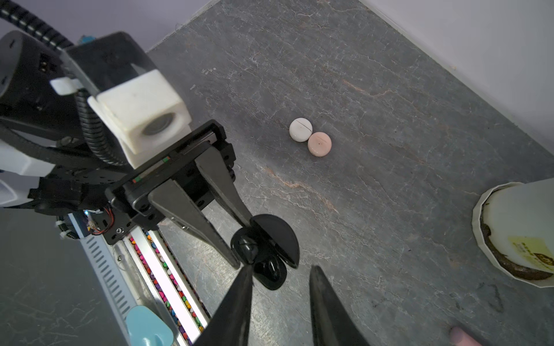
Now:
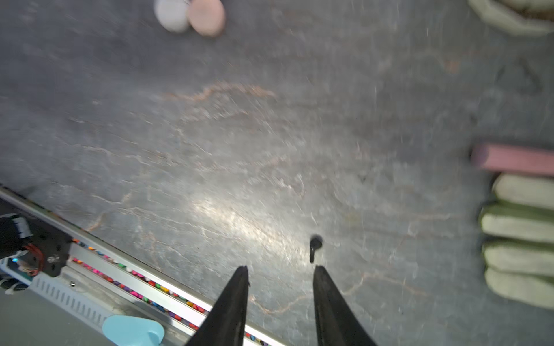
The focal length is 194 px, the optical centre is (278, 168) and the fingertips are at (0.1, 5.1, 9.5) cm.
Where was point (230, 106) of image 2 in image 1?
[306, 202]
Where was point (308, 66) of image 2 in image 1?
[367, 209]
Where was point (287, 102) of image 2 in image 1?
[344, 223]
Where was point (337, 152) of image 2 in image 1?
[364, 275]
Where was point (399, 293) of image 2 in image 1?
out of view
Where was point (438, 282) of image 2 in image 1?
out of view
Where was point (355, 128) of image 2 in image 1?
[382, 267]
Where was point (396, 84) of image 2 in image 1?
[416, 253]
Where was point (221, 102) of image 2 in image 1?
[302, 196]
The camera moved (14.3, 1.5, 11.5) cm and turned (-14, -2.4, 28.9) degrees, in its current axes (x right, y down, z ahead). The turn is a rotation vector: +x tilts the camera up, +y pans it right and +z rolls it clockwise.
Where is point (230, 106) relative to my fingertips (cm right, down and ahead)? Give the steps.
Match in image 1: (306, 202)
Lens distortion: small
Corrected for the turn = (306, 202) rotated by (14, 2.4, -28.9) degrees = (315, 136)
Shift in x = 315 - 230 = 85 px
Pixels from centre = 315 - 278 = 37 px
Depth = (focal length * move right - pixels from centre * move ahead) / shift = (194 * 14.3 - 37 * 11.5) / 85 = (2774.2 - 425.5) / 85 = 2348.7 / 85 = 27.6 cm
Right of the camera ~ -6.8 cm
Down from the camera ~ -8.1 cm
From the fingertips = (right, down, depth) - fingertips = (-6.8, -8.1, 27.6) - (0.1, 5.1, 9.5) = (-6.9, -13.2, 18.1) cm
Between the fingers? no
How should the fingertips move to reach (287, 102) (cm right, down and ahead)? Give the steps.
Match in image 1: (344, 223)
Lens distortion: small
Corrected for the turn = (344, 223) rotated by (14, 2.4, -28.9) degrees = (358, 136)
Shift in x = 358 - 287 = 71 px
Pixels from centre = 358 - 278 = 80 px
Depth = (focal length * move right - pixels from centre * move ahead) / shift = (194 * 14.3 - 80 * 11.5) / 71 = (2774.2 - 920) / 71 = 1854.2 / 71 = 26.1 cm
Right of the camera ~ 1.2 cm
Down from the camera ~ -8.2 cm
From the fingertips = (right, down, depth) - fingertips = (1.2, -8.2, 26.1) - (0.1, 5.1, 9.5) = (1.1, -13.3, 16.6) cm
Between the fingers? no
